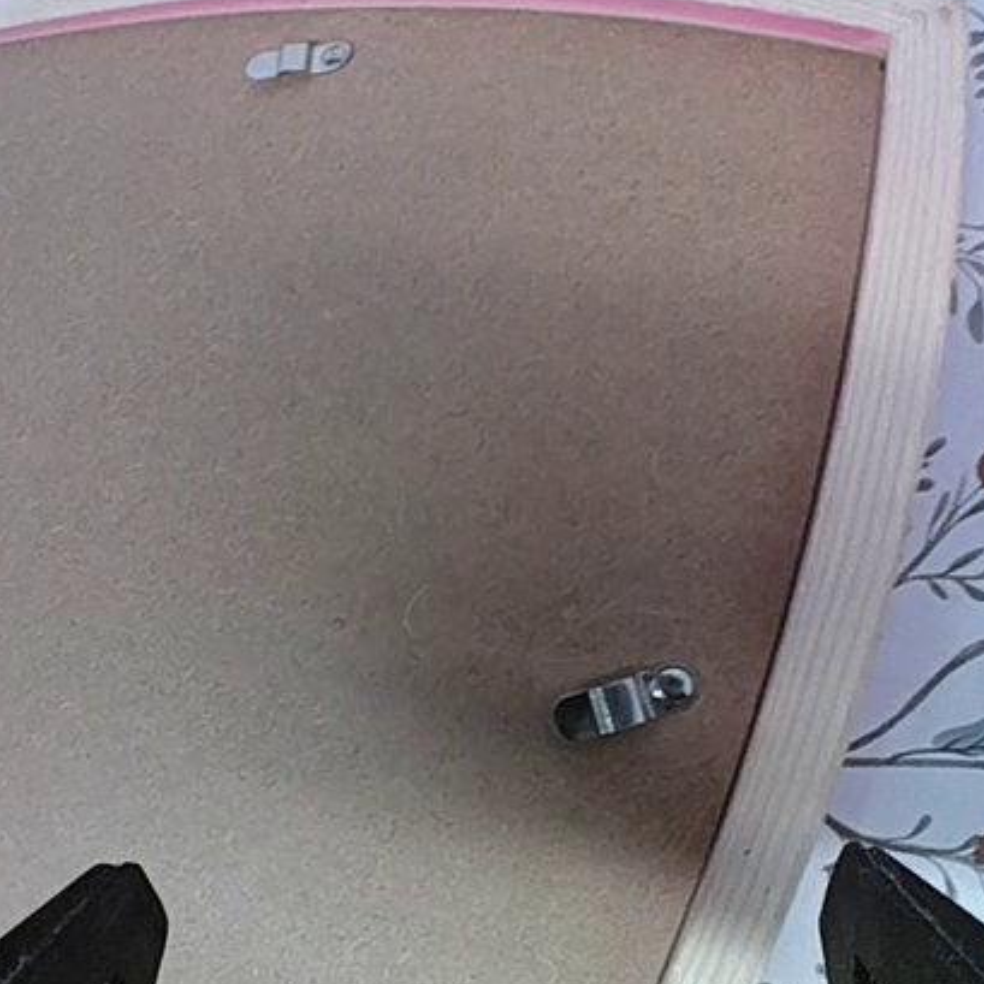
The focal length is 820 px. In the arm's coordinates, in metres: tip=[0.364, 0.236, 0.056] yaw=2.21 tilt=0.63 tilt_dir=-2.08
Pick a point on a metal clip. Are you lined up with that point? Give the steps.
Metal clip: at (624, 703)
Going straight down, the gripper lands at: (550, 838)
Error right in the picture: about 0.013 m
Error up in the picture: about 0.023 m
Picture right, in the arm's axes = (cos(yaw), sin(yaw)) = (cos(2.21), sin(2.21)) = (-0.597, 0.803)
Picture up, in the arm's axes = (-sin(yaw), cos(yaw)) = (-0.803, -0.597)
Move = error right * picture right + error up * picture up = 0.013 * (-0.597, 0.803) + 0.023 * (-0.803, -0.597) = (-0.026, -0.003) m
New position = tip + move = (0.364, 0.236) + (-0.026, -0.003) = (0.338, 0.233) m
Length of the move = sqrt((-0.026)^2 + (-0.003)^2) = 0.026 m
Lined up (within 0.02 m)? 0.026 >= 0.02, so no
